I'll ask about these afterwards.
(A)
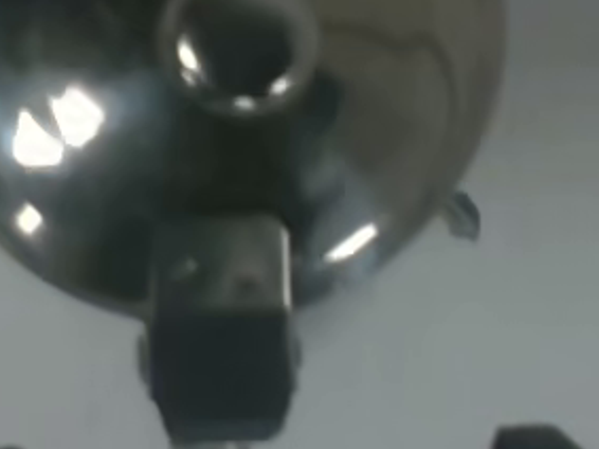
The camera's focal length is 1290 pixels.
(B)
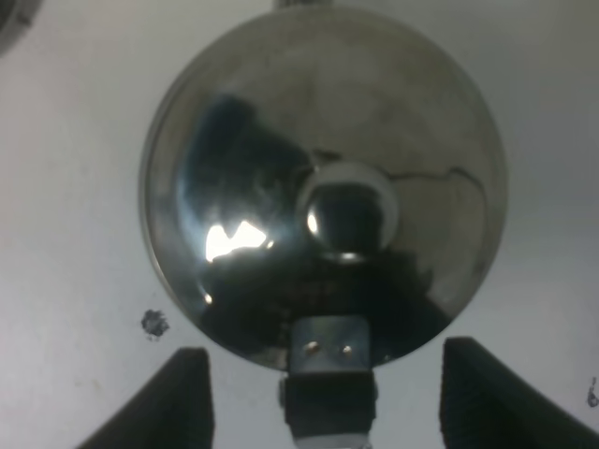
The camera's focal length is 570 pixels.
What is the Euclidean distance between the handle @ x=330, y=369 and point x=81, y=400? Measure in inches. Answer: 5.1
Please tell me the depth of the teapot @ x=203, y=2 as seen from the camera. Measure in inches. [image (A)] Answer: 5.6
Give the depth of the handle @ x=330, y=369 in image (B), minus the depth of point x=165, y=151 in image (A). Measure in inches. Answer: -1.6
